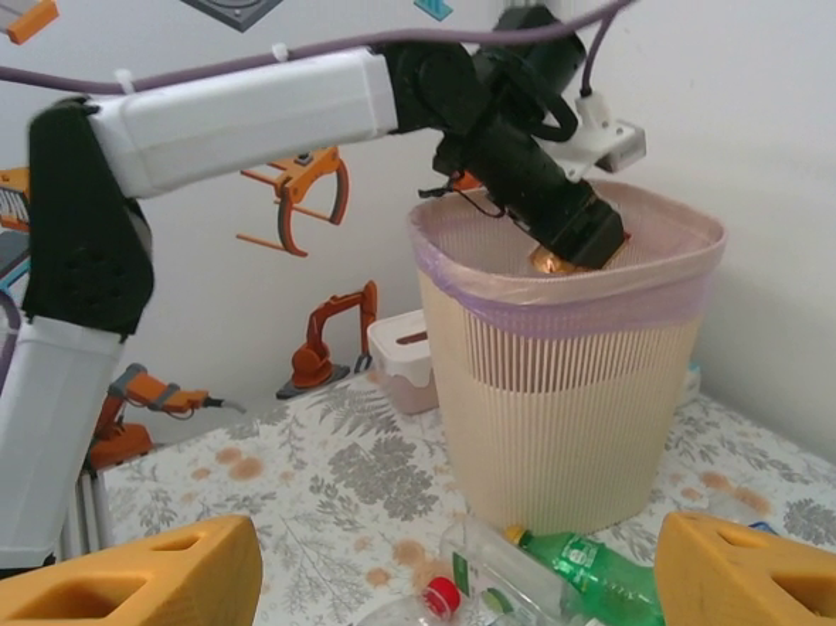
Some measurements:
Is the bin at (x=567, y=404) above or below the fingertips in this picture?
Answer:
above
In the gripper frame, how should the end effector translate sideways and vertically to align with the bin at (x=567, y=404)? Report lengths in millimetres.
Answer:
right by 91 millimetres, then down by 178 millimetres
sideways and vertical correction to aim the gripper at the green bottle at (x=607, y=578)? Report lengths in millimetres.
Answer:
right by 125 millimetres, then down by 310 millimetres
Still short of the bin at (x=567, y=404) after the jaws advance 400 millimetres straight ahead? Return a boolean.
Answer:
false
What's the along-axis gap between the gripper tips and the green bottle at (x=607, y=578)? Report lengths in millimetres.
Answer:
256 millimetres
